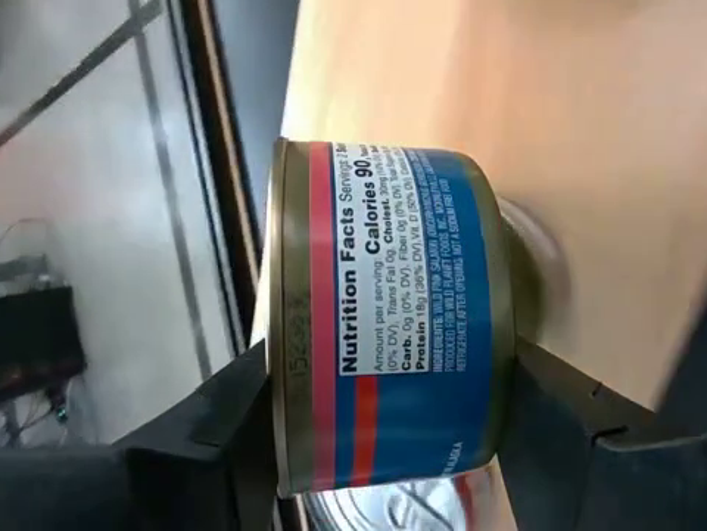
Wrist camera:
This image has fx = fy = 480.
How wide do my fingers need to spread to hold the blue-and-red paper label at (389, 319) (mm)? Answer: My estimate is 31 millimeters.
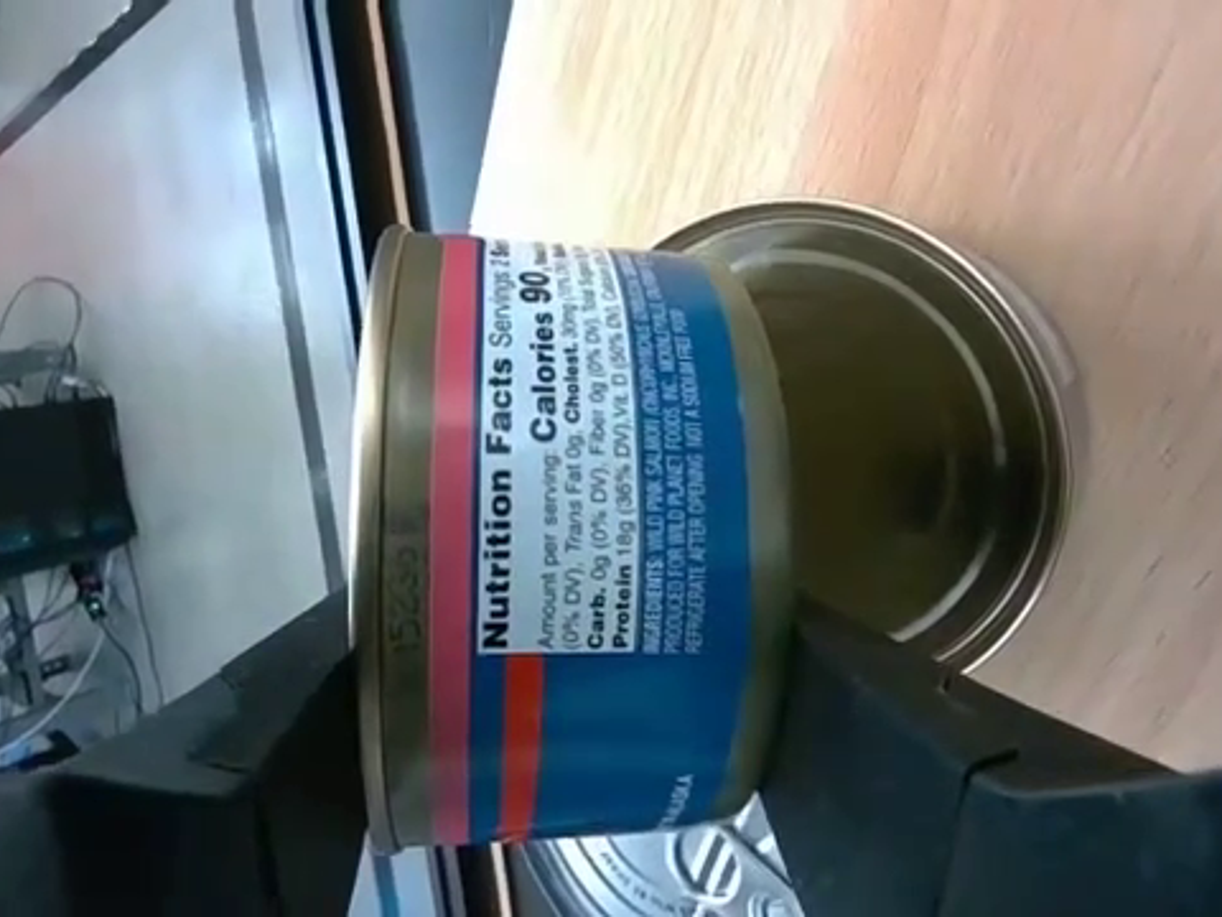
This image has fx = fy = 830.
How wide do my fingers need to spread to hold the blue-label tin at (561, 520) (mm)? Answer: My estimate is 44 millimeters.
